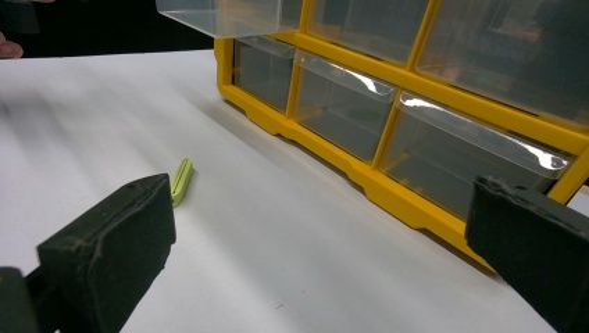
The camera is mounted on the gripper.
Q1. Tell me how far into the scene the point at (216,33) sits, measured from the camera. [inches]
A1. roughly 9.7 inches

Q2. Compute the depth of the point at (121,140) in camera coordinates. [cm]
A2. roughly 31.2 centimeters

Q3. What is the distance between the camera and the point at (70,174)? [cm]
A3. roughly 25.8 centimeters

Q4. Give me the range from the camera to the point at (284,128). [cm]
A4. roughly 34.9 centimeters

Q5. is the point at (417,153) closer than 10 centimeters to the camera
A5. no

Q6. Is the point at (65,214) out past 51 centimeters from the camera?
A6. no

